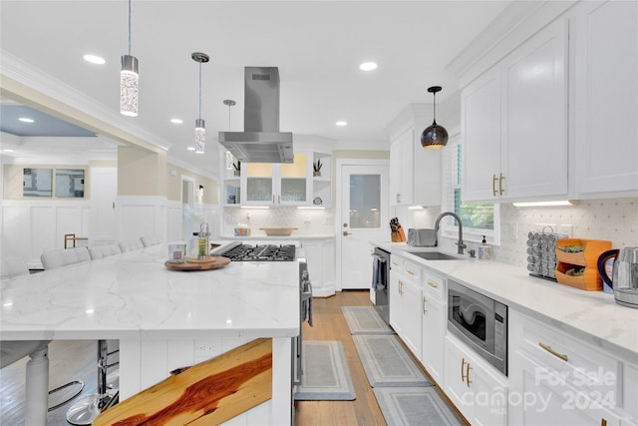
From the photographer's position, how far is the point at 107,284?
1609 millimetres

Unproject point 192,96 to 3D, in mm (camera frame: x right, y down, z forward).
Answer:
(-1367, -1265, 3320)

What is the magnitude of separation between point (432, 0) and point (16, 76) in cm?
334

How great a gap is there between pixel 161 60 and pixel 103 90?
1124 mm

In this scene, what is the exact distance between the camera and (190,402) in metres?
1.07

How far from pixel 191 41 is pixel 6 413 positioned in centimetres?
280

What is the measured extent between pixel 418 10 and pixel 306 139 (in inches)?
130

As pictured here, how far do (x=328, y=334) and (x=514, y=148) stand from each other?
8.47ft

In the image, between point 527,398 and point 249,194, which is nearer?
point 527,398

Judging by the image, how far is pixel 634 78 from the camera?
1.22m

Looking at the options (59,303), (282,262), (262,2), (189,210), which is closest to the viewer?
(59,303)

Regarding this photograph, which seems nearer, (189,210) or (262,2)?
(262,2)

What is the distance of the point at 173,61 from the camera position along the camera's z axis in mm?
2555

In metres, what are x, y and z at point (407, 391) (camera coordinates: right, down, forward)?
(0.67, 1.36, 2.34)

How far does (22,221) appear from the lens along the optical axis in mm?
6957

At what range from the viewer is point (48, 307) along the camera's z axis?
120cm

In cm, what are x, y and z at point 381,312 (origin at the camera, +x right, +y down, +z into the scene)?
(79, 126, 387)

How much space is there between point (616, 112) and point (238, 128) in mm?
4175

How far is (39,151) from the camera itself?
6176 millimetres

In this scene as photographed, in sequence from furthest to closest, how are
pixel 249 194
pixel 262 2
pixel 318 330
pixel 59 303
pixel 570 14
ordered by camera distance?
pixel 249 194, pixel 318 330, pixel 262 2, pixel 570 14, pixel 59 303

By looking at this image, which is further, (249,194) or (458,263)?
(249,194)

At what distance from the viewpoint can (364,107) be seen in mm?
3652

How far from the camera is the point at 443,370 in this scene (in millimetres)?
2148
